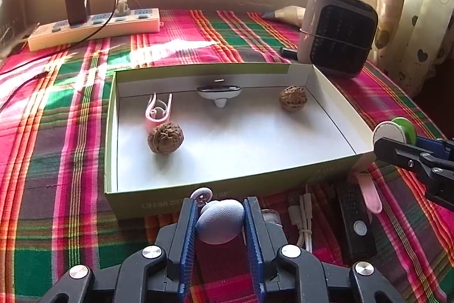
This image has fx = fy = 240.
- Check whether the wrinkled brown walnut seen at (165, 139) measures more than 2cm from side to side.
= Yep.
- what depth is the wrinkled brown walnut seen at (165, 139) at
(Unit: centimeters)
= 18.9
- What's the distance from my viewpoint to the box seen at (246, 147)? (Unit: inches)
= 8.7
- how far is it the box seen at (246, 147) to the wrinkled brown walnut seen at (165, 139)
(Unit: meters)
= 0.076
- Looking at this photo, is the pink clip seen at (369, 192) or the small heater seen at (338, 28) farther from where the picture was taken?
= small heater
